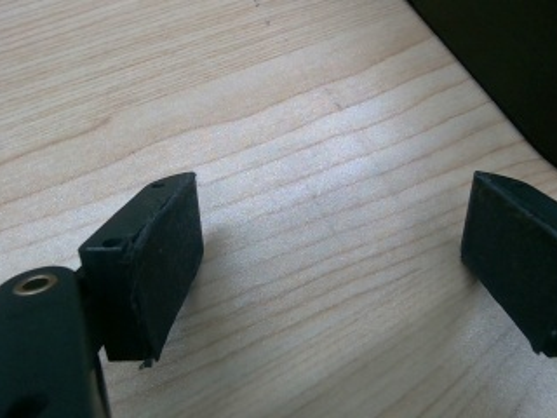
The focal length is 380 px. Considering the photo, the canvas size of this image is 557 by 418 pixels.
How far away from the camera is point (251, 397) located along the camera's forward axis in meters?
0.089

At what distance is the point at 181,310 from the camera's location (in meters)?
0.099

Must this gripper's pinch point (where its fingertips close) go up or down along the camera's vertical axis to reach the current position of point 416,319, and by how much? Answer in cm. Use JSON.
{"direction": "down", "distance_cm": 3.3}

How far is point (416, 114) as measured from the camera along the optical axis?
120mm

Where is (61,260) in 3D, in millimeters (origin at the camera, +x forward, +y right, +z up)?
(106, -58, -14)

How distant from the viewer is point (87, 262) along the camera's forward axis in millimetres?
65

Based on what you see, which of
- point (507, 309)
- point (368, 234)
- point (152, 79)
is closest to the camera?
point (507, 309)

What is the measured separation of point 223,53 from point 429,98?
0.240 ft

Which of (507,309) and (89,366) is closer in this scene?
(89,366)

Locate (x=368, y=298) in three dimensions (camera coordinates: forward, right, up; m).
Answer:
(0.096, 0.023, -0.023)

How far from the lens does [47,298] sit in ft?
0.208

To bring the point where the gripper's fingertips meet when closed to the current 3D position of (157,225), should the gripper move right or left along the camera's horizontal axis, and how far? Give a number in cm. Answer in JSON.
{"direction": "left", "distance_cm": 3.6}

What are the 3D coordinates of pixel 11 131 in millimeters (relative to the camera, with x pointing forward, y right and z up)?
(126, -84, 25)

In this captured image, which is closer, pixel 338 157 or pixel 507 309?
pixel 507 309

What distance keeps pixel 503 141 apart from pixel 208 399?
112mm

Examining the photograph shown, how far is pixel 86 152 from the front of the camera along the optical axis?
4.76 inches

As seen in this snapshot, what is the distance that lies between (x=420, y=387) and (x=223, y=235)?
63 millimetres

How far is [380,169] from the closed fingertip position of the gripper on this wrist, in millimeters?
20

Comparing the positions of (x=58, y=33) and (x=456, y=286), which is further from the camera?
(x=58, y=33)

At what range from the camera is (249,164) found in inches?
4.54

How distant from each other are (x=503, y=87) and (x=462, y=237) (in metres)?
0.052

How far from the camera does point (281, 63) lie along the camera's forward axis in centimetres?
13.2

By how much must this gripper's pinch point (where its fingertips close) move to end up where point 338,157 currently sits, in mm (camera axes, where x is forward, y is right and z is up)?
(8, 5, 11)

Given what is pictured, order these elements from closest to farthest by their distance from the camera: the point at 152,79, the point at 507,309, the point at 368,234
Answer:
the point at 507,309 → the point at 368,234 → the point at 152,79

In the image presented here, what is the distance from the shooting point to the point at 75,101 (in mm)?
130

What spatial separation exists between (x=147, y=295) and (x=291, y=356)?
0.132ft

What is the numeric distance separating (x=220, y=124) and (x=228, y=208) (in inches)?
1.18
